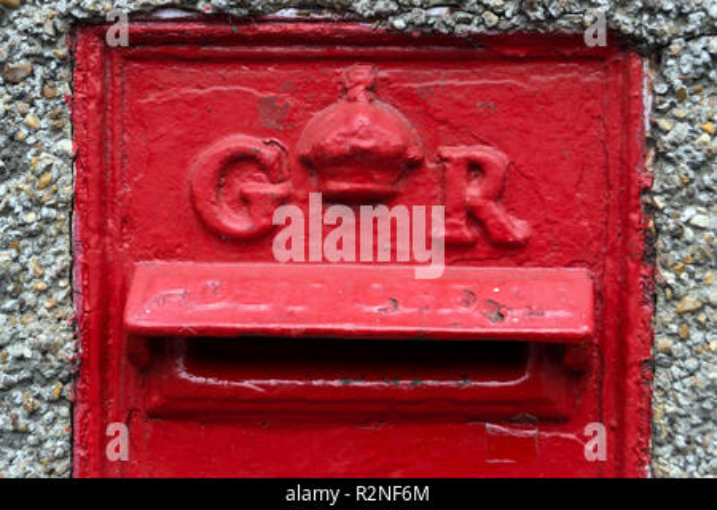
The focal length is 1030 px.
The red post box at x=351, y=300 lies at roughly 0.455 m from the camera.
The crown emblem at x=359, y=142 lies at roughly 0.461 m from the camera.
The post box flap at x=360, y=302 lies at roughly 0.454 m from the camera.
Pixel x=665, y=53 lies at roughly 0.469 m from the camera.
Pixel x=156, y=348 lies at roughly 0.485 m from the camera.
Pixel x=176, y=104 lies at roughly 0.484 m from the camera.
